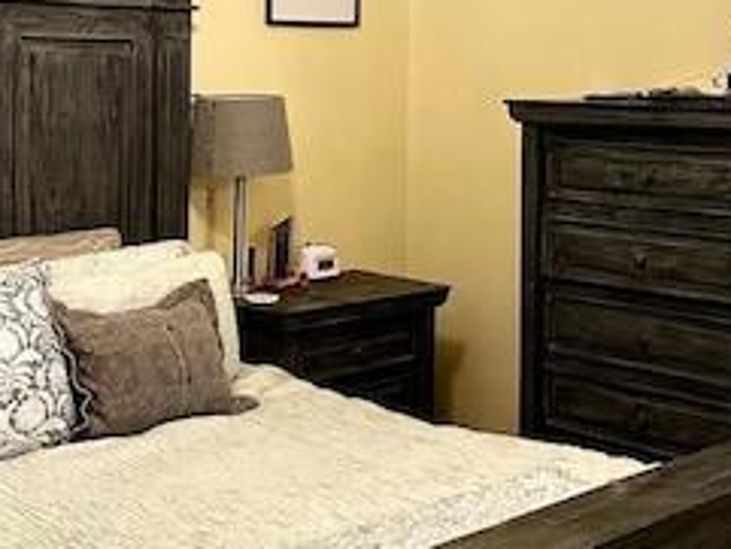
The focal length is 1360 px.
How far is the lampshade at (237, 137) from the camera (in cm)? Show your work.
Edge pixels: (192, 136), (291, 136)
True size ≈ 29.1 cm
Apparent size = 291 - 192 = 99 px
Depth = focal length · true size / apparent size = 1360 · 29.1 / 99 = 399.8 cm
